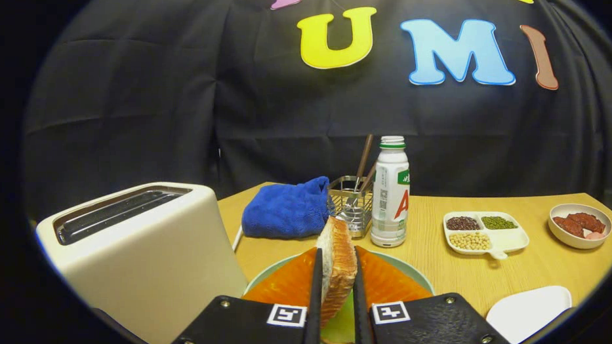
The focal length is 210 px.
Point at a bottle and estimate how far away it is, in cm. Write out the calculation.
Pixel: (389, 207)
Edge pixels: (373, 190), (408, 192)
Apparent span = √((408 − 373)² + (192 − 190)²) = 35 px
Actual span ≈ 5.3 cm
Depth = focal length × actual span / apparent span = 210 × 5.3 / 35 = 31.8 cm
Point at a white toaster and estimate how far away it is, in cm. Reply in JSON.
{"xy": [174, 272], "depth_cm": 9.7}
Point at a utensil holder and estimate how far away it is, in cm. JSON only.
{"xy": [348, 204], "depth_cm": 39.0}
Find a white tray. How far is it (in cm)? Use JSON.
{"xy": [509, 240], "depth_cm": 25.0}
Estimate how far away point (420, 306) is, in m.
0.061
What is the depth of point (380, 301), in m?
0.075
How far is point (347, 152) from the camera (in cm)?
68.7
